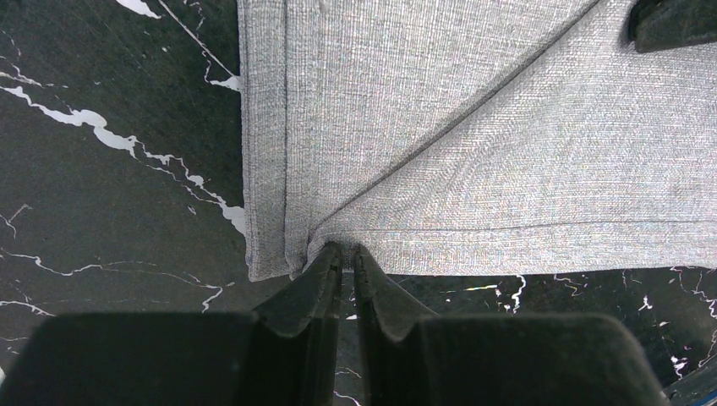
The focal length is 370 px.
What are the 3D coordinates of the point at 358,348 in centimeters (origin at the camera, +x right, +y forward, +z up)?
(0.3, 18.6, -7.3)

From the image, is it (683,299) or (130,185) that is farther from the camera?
(683,299)

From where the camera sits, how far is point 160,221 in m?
0.129

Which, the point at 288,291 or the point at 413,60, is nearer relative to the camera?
the point at 288,291

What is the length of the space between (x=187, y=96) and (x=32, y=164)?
0.052 metres

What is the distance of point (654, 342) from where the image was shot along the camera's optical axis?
25.5 cm

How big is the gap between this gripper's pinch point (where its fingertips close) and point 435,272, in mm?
39

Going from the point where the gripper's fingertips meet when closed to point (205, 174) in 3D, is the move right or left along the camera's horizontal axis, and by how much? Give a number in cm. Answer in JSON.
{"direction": "left", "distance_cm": 4.8}

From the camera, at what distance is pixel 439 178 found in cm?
13.7

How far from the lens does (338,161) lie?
12.9 centimetres

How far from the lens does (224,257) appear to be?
0.466ft

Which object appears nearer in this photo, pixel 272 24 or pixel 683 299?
pixel 272 24

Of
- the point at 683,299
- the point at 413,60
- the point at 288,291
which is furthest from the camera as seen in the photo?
the point at 683,299

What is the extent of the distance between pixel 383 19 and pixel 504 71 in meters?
0.048

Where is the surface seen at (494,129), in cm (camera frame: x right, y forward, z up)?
(5.1, 13.1, 2.8)

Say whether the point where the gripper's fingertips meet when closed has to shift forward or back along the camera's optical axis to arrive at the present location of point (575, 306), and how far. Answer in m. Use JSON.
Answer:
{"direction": "forward", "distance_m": 0.062}

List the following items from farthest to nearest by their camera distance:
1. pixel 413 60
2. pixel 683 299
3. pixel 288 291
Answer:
pixel 683 299, pixel 413 60, pixel 288 291

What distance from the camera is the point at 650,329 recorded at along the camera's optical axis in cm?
24.4

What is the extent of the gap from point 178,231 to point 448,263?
4.19 inches

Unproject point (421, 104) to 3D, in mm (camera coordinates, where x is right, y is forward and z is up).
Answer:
(24, 126, 35)

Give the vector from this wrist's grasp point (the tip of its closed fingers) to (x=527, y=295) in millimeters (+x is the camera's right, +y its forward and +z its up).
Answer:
(97, 46, -30)

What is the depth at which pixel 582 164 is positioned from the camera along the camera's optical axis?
0.152m

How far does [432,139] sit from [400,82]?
0.97 inches

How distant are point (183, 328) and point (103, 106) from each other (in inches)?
4.05

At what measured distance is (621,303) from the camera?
22.1cm

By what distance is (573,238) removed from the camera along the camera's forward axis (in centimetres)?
16.2

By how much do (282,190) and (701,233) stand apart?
0.206 meters
